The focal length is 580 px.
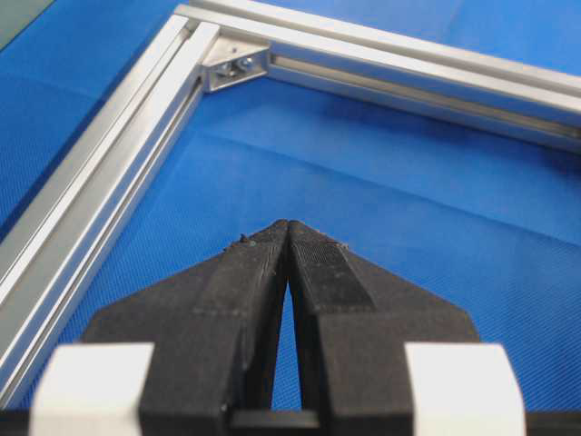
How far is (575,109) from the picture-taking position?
295 millimetres

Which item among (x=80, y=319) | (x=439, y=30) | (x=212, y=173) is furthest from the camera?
(x=439, y=30)

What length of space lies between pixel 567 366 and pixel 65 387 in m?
0.229

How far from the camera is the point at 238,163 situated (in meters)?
0.293

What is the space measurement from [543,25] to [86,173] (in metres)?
0.310

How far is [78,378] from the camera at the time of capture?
64 mm

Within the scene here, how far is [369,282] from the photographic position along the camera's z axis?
0.093 m

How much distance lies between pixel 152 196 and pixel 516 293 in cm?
17.3

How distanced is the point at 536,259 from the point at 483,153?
67mm

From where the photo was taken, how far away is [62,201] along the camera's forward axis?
0.243 m

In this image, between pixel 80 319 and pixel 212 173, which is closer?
pixel 80 319

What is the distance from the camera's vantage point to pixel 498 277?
0.856ft

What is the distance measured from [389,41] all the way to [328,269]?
248 mm

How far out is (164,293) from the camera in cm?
8.7

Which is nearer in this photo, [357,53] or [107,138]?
[107,138]

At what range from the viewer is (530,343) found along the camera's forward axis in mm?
242

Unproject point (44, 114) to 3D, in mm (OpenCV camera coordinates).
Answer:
(-124, -52, 305)

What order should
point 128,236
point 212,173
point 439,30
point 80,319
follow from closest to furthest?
point 80,319
point 128,236
point 212,173
point 439,30

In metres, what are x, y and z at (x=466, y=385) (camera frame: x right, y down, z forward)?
(0.020, 0.019, 0.063)

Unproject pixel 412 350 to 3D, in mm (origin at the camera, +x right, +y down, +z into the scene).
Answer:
(16, 16, 68)

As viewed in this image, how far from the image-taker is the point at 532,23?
0.384m

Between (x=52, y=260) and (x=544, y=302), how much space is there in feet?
0.686

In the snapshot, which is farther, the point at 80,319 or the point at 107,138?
the point at 107,138
